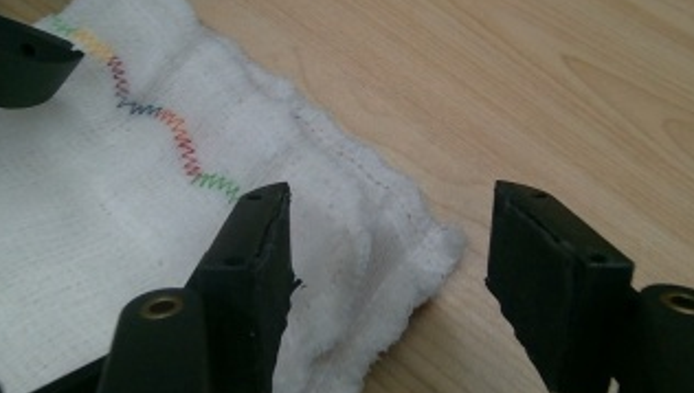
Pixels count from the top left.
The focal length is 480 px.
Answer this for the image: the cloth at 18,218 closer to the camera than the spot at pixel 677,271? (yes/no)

Yes

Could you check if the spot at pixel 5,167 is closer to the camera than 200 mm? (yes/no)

Yes

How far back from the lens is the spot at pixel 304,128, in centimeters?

Looks like 13 cm.

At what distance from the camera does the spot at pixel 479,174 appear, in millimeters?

Approximately 145 mm.

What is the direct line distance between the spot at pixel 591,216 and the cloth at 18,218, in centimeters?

15 cm or so.

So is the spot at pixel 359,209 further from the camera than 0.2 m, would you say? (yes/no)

No

